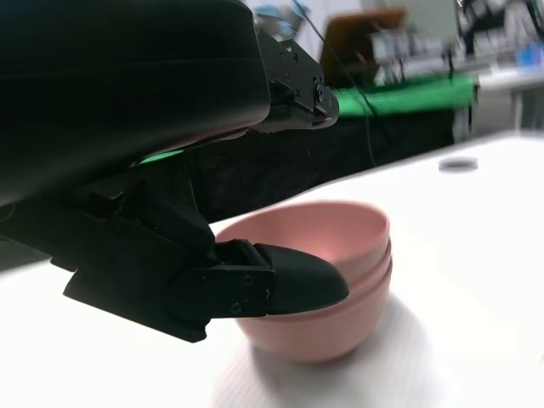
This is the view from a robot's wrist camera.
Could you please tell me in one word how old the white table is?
Unknown
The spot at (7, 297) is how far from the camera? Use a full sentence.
From where the picture was taken, the spot at (7, 297) is about 38.6 cm away.
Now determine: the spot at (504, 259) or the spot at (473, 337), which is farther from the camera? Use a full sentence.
Depth comparison of the spot at (504, 259) and the spot at (473, 337): the farther is the spot at (504, 259).
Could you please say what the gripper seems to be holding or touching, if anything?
A stack of pink bowls
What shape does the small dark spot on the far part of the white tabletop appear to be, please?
Roughly oval
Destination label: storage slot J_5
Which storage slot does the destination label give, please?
Slot J_5
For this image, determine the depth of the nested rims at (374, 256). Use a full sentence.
In this image, the depth of the nested rims at (374, 256) is roughly 19.2 cm.
